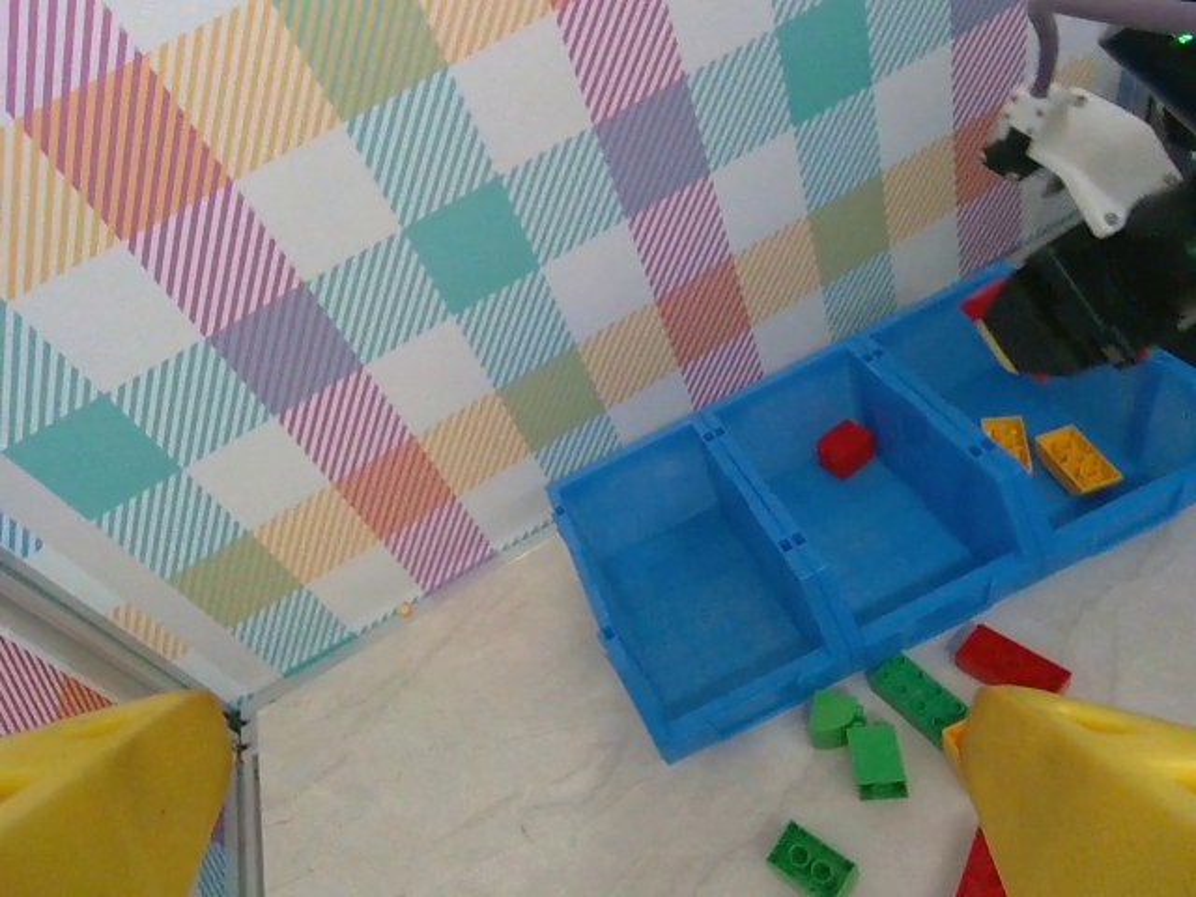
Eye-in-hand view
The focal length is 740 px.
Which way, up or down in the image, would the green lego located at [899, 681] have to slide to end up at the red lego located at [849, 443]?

up

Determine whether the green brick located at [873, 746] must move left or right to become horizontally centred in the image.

left

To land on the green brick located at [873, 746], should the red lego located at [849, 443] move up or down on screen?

down

